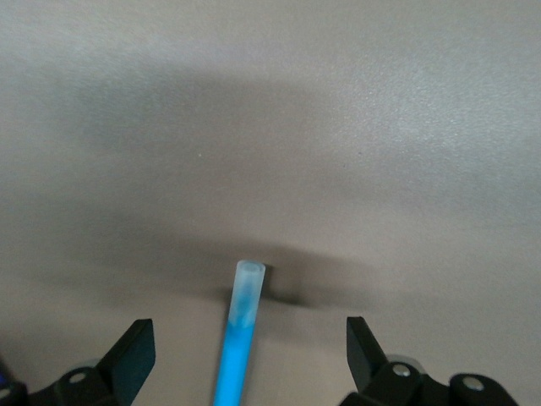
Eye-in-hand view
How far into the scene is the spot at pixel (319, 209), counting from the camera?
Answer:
roughly 170 millimetres
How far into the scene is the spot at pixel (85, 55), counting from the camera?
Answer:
roughly 158 millimetres
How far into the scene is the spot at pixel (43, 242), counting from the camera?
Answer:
roughly 186 millimetres
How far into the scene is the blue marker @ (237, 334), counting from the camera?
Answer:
roughly 181 millimetres
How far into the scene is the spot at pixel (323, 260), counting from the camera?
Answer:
roughly 178 millimetres
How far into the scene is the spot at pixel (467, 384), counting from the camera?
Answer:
roughly 94 millimetres
